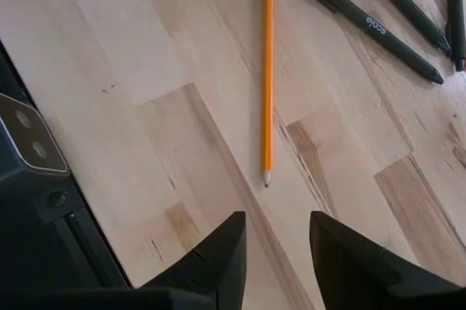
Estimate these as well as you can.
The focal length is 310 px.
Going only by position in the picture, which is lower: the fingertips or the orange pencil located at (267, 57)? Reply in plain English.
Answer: The fingertips are lower in the picture.
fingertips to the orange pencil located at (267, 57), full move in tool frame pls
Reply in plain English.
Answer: The hand-frame displacement from the fingertips to the orange pencil located at (267, 57) is 0.001 meters to the left, 0.054 meters up and 0.135 meters forward.
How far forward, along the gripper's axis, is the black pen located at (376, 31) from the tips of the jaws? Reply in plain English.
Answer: Projected onto the approach axis, the distance from the fingertips to the black pen located at (376, 31) comes to 0.159 meters.
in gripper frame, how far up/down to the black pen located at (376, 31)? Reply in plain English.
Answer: In the tool frame, the vertical correction needed to align with the black pen located at (376, 31) is 0.072 meters up.
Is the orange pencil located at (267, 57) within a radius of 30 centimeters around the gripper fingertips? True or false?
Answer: True.
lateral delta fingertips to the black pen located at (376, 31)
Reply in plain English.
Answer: The horizontal offset in the image from the tool tip to the black pen located at (376, 31) is 0.083 meters to the right.
